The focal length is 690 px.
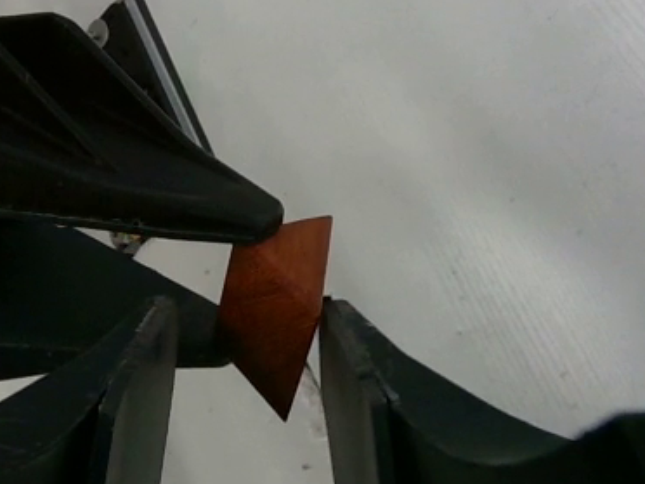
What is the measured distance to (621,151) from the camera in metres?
0.367

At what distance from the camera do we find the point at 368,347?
0.358ft

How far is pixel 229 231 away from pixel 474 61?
0.999 ft

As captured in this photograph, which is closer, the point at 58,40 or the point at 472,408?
the point at 472,408

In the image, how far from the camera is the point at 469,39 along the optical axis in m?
0.410

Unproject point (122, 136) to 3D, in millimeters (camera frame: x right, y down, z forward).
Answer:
(-47, -25, 156)

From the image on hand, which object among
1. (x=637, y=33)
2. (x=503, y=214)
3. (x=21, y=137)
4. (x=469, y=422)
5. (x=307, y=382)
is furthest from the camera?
(x=307, y=382)

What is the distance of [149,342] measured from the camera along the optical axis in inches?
4.38

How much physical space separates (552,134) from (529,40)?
5.5 centimetres

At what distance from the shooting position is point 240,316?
149 mm

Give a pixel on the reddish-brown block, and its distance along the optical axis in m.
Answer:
[278, 299], 0.144 m

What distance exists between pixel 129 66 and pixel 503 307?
14.00 inches

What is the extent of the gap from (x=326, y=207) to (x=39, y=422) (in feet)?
1.274

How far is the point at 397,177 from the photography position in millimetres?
434

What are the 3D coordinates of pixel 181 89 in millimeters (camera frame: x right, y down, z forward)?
(-113, -122, 535)

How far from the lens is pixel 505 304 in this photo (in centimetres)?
39.9

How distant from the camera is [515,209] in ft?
1.299

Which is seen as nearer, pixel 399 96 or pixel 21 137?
pixel 21 137
